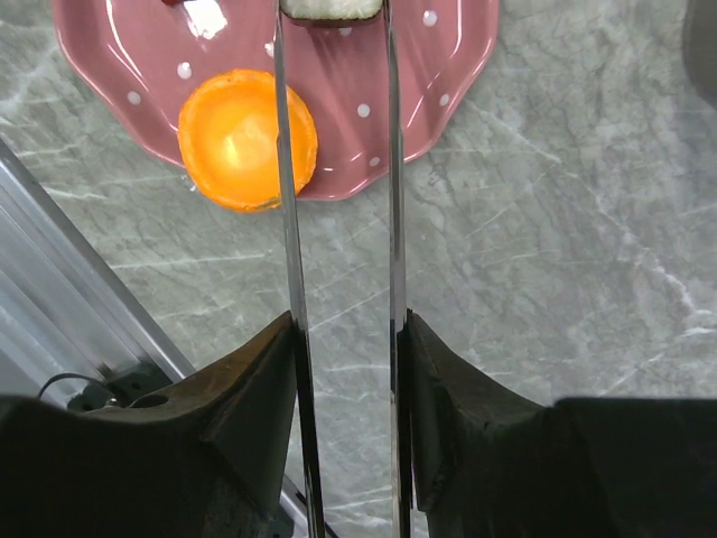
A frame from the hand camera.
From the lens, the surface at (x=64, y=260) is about 26 centimetres away.
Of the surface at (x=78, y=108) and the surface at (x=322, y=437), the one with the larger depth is the surface at (x=322, y=437).
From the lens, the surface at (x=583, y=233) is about 27 centimetres away.
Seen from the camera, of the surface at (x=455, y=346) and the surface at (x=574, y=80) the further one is the surface at (x=455, y=346).
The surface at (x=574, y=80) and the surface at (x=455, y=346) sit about 18 centimetres from each other.
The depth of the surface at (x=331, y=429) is 33 centimetres.
